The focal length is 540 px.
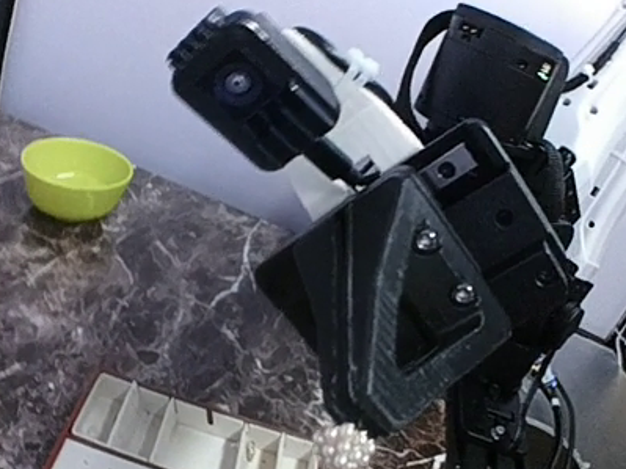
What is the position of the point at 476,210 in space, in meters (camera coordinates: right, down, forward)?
(0.054, -0.008, 0.174)

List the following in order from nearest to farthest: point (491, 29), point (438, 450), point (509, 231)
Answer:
point (509, 231)
point (491, 29)
point (438, 450)

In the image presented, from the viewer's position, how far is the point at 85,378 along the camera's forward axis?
13.13 inches

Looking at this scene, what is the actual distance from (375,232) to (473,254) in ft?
0.15

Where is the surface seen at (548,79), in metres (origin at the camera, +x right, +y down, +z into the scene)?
(0.107, -0.072, 0.224)

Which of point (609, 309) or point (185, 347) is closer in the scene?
point (185, 347)

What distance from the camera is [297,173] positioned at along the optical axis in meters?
0.20

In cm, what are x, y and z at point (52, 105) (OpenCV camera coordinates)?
(-38.7, -19.7, 72.7)

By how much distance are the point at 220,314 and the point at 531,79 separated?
0.32 m

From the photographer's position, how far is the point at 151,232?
0.52 m

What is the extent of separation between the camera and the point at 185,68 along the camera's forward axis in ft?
0.52

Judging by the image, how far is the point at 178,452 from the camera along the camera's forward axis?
0.946 feet

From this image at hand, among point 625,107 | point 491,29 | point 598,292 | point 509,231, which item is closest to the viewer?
point 509,231

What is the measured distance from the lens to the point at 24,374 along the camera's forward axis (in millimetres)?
314

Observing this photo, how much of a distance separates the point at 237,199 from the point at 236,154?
60mm

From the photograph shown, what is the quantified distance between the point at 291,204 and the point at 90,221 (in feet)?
0.86

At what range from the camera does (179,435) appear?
0.30 metres

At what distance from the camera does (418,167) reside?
0.19 meters

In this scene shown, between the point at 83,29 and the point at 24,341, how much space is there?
50.9cm

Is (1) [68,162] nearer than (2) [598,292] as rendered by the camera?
Yes

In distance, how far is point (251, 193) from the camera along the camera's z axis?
0.71 m

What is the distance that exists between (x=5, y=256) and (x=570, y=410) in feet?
1.82
